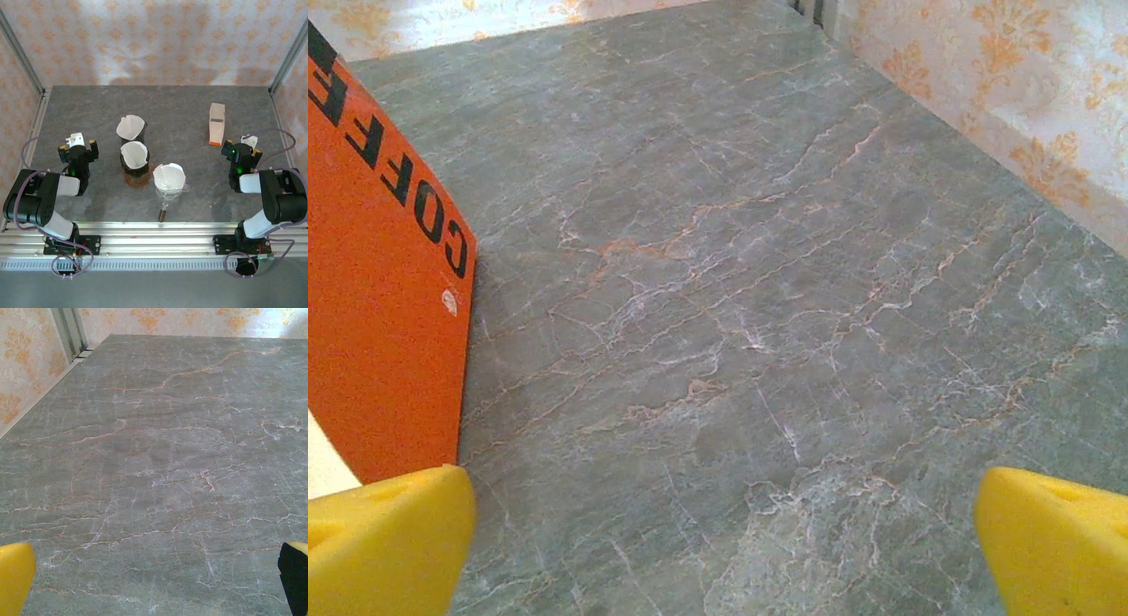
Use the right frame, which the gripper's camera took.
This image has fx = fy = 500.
The orange box seen at (374, 281) is on the left or the right of the end effector?
=> Left.
how far ahead of the gripper tips is the orange box seen at (374, 281) along its axis
=> 5.8 centimetres.
In the end effector's frame, what's the up/down move from the current aim to the orange box seen at (374, 281)?
=> 1.8 centimetres up.
